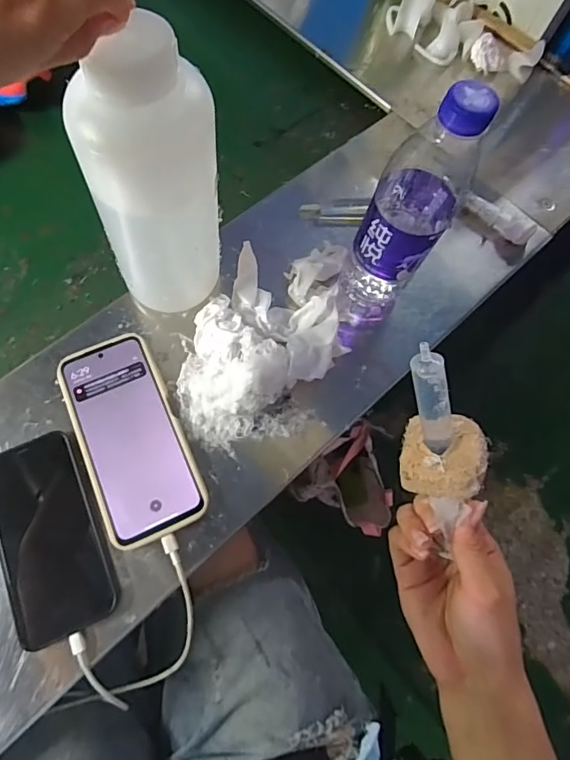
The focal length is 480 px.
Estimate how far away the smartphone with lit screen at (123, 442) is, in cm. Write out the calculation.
Endpoints: (95, 345), (165, 535)
Actual span: about 17.3 cm
Span in the image = sqrt((165 - 95)^2 + (535 - 345)^2) = 202 px
Distance = focal length * actual span / span in the image = 480 * 17.3 / 202 = 41.1 cm
